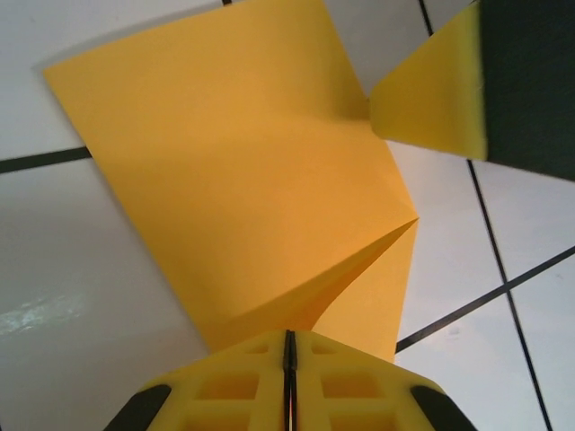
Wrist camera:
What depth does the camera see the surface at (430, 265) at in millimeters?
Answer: Roughly 156 mm.
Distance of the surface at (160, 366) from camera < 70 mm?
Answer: No.
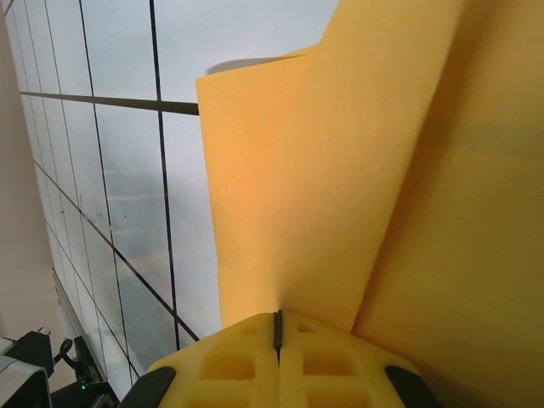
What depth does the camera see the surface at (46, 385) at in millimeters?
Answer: Roughly 131 mm.
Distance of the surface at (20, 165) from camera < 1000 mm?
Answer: Yes.
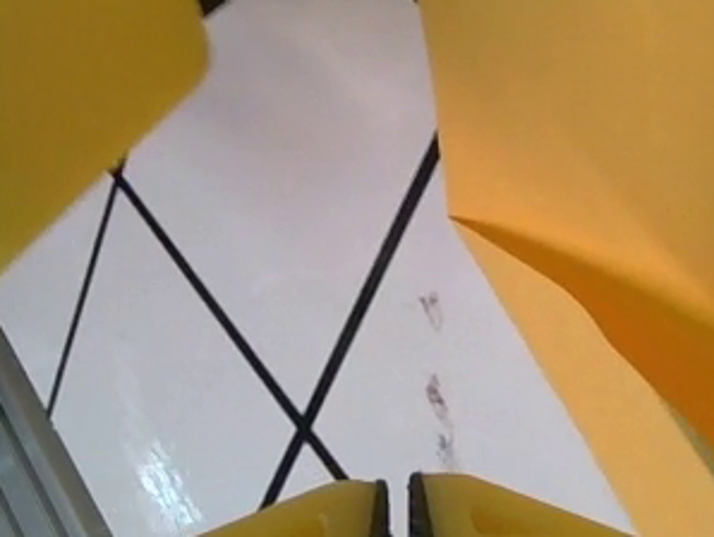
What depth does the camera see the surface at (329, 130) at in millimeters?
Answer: Roughly 204 mm.
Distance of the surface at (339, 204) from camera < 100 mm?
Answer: No.
